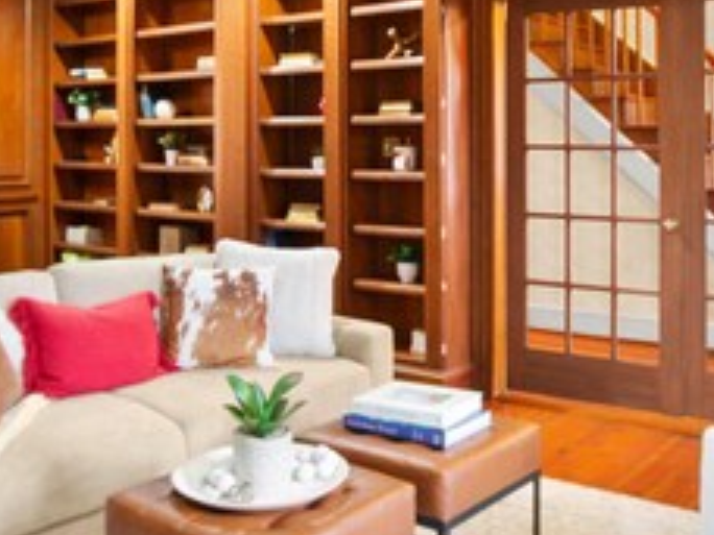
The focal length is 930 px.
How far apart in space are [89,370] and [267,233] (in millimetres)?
2273

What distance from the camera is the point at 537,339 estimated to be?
16.3 ft

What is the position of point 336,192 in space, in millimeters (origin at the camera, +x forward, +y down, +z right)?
(4968, -414, -104)

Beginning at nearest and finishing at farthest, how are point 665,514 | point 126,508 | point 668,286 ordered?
point 126,508 < point 665,514 < point 668,286

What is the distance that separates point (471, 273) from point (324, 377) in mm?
1557

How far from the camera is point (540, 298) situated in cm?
495

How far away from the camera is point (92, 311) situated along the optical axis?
3348 millimetres

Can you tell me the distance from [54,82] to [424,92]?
324 centimetres

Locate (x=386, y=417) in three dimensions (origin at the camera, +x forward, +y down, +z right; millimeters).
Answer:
(2772, 428, 90)

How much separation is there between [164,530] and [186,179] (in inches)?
167

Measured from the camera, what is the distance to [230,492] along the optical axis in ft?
7.34

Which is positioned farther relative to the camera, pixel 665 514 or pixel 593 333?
pixel 593 333

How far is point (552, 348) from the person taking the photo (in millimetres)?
4901

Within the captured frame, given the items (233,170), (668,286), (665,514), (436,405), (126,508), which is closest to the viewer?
(126,508)

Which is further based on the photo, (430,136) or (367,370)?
(430,136)

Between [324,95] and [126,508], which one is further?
[324,95]

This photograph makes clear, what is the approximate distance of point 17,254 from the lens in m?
6.66

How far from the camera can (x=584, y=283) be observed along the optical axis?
15.8 ft

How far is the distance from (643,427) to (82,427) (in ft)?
8.93

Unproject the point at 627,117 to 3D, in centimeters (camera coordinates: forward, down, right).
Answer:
(458, -76, 136)

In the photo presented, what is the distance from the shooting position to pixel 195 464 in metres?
2.40

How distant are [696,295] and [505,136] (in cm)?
126

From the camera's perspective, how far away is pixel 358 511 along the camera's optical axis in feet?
7.24
